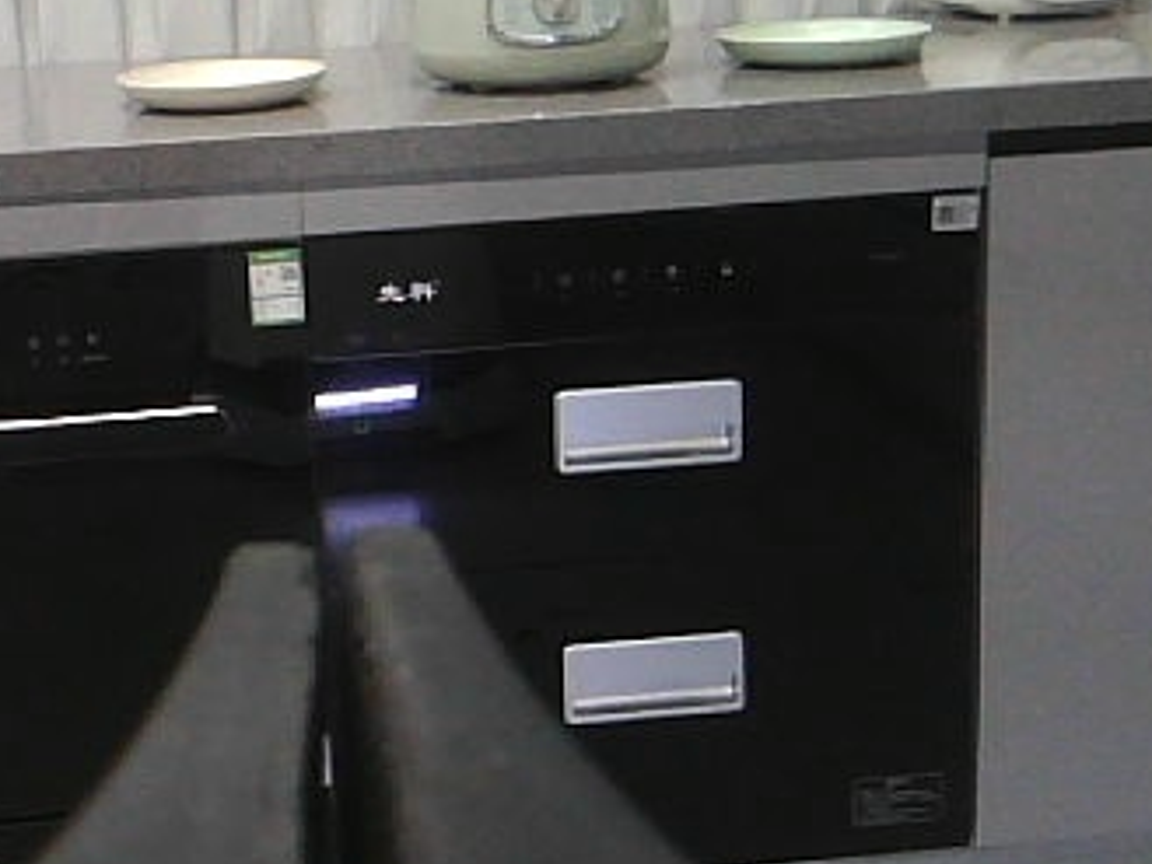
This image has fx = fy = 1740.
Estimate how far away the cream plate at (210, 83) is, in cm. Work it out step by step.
Physical size ≈ 17.3 cm
Endpoints: (120, 83), (313, 83)
Size in pixels = 313 - 120 = 193 px
Depth = focal length · physical size / size in pixels = 1740 · 17.3 / 193 = 156.0 cm
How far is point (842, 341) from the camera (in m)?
1.49
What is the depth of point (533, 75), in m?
1.52
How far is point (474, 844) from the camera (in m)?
0.08
